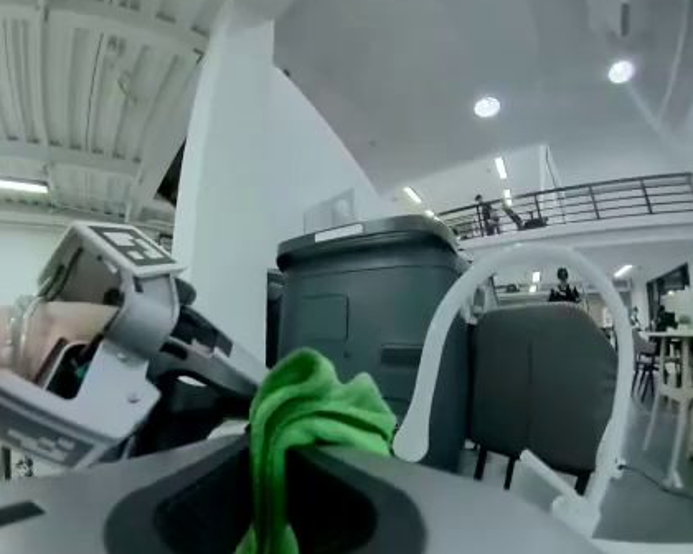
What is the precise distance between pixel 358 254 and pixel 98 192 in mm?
3476

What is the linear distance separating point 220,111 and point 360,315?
0.76m

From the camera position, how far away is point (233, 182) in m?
0.67

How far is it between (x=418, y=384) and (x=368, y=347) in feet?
1.35

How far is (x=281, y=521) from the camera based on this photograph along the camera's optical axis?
0.243 ft

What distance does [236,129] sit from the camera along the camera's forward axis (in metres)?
0.71

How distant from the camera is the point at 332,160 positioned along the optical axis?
108.25 inches

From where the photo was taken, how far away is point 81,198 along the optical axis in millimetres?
2015

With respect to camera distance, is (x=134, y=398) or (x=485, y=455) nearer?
(x=134, y=398)

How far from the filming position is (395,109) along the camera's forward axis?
4.72 meters

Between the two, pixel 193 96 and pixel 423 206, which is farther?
pixel 423 206

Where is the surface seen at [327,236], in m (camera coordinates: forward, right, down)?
(0.635, -0.046, -0.102)

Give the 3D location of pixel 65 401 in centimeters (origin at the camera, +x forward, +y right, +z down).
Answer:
(4.5, -9.8, 4.2)

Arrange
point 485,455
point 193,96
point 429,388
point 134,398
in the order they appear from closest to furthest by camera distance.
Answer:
point 134,398 < point 429,388 < point 485,455 < point 193,96

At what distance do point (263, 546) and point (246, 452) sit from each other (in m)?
0.05

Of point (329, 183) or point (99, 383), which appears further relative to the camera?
point (329, 183)

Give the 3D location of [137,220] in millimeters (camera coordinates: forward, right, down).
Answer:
(2599, -2712, -891)

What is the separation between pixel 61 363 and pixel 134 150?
289.4 cm

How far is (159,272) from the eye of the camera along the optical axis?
12.2 centimetres

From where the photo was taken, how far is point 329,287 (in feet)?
2.21

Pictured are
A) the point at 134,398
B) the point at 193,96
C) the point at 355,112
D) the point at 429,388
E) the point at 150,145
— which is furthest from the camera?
the point at 355,112

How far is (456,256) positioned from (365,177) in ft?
9.71

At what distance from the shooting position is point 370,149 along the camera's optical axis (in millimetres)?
5662
